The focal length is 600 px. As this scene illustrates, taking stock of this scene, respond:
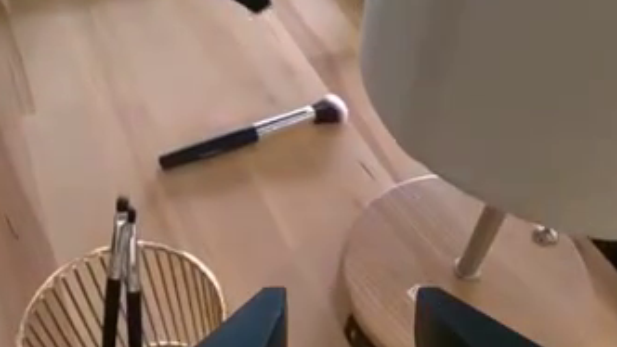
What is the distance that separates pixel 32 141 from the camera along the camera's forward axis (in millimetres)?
422

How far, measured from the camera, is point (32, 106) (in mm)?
445

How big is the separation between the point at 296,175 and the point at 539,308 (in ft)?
0.585

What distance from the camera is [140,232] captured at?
377 millimetres

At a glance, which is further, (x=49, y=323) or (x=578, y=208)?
(x=49, y=323)

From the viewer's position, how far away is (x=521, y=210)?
0.182 meters

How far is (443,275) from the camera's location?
1.082ft

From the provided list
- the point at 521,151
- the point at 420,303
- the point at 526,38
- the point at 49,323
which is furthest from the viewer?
the point at 49,323

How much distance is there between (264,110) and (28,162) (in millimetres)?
169

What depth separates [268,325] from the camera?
86 millimetres

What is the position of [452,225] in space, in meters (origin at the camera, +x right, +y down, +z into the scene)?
(0.084, 0.031, 0.353)

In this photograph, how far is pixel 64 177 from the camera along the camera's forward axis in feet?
1.323

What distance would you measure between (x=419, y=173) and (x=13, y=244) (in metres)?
0.267

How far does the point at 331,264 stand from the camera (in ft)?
1.219

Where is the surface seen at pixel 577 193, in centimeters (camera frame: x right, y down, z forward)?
(7.5, 0.6, 17.0)

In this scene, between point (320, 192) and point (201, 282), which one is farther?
point (320, 192)

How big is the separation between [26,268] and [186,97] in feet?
0.565

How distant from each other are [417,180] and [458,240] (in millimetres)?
48

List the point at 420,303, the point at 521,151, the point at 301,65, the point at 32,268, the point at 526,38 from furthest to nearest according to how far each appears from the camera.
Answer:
the point at 301,65 > the point at 32,268 > the point at 521,151 > the point at 526,38 > the point at 420,303

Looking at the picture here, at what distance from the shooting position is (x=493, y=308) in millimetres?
318

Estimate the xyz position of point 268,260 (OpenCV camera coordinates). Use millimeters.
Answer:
(-24, 54, 370)

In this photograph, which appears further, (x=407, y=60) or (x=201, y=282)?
(x=201, y=282)
